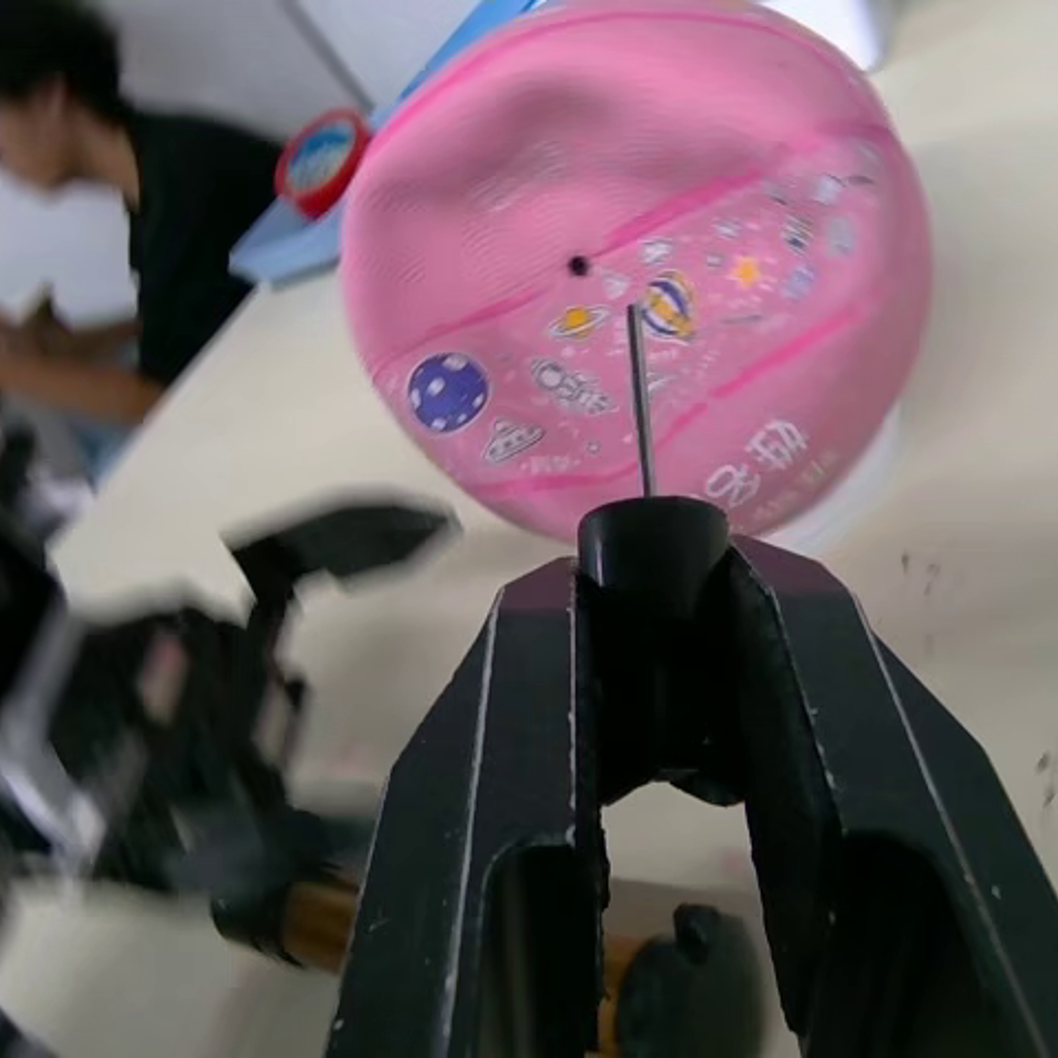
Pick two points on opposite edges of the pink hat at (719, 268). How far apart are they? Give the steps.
Actual size ~ 16.9 cm
Endpoints: (342, 268), (929, 268)
Apparent size = 929 - 342 = 587 px
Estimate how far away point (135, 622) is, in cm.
21.9
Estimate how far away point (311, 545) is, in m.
0.250
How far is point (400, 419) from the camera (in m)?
0.268
